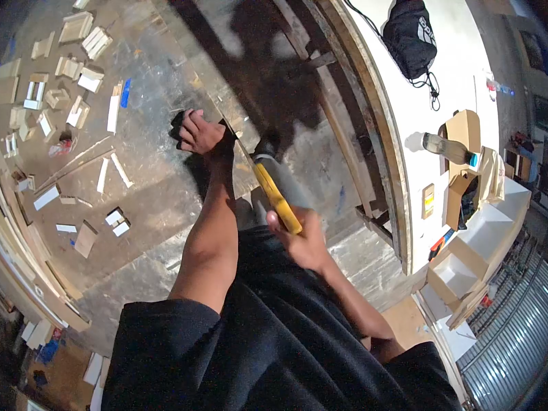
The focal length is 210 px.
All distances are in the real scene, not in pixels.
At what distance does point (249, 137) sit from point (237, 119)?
0.124 m

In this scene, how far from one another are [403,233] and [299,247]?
82.2cm

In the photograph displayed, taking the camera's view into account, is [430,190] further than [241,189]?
Yes

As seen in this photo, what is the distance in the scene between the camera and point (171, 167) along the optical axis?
1.597 feet

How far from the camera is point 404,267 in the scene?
101.4 cm

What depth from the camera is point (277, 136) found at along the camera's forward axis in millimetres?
1222

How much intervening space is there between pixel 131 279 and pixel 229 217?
156.7 centimetres

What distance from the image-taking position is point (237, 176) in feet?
1.750

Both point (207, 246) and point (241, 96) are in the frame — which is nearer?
point (207, 246)

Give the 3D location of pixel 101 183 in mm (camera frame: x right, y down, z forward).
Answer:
(-473, -60, 437)

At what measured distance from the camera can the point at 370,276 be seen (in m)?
1.934

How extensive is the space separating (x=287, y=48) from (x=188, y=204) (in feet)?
3.480

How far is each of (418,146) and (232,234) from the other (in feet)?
2.417

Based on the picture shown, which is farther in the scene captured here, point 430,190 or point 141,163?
point 430,190

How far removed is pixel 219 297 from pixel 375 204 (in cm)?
162.9

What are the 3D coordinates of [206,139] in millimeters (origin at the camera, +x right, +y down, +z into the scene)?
(-145, -144, 430)

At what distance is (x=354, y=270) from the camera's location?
180.2cm

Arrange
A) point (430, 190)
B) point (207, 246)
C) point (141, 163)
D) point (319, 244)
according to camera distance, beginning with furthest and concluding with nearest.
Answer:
point (430, 190)
point (141, 163)
point (319, 244)
point (207, 246)

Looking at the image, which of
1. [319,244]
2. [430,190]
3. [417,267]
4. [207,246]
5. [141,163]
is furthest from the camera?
[417,267]

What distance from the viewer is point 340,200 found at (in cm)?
151.7

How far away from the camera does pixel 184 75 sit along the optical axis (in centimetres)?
39.5

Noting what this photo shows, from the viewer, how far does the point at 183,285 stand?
22.6cm

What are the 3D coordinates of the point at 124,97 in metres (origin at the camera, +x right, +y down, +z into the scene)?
(-0.362, -0.266, 0.371)
